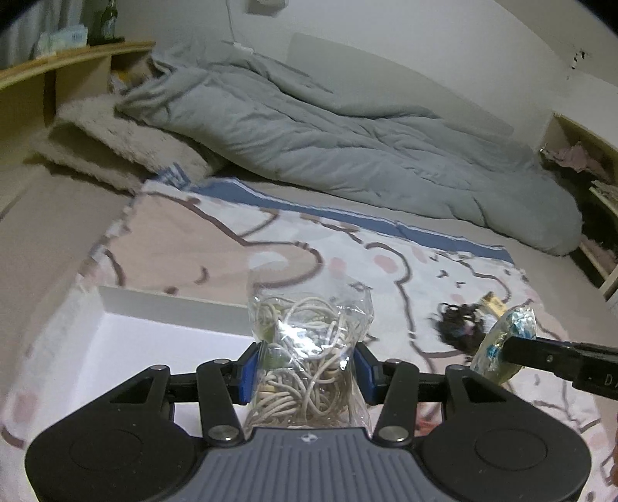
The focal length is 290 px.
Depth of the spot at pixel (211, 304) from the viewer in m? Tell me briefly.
Looks like 0.312 meters.
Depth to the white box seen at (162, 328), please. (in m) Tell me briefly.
Looks like 0.316 meters.
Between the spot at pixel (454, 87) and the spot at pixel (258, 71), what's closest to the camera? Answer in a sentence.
Pretty sure it's the spot at pixel (258, 71).
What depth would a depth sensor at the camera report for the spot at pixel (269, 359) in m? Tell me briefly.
Looks like 0.130 meters.
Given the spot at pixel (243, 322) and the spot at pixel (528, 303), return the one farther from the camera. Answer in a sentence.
It's the spot at pixel (528, 303).
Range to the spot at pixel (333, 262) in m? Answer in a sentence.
Its depth is about 0.484 meters.
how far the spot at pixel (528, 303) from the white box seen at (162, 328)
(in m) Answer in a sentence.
They're about 0.740 meters apart.
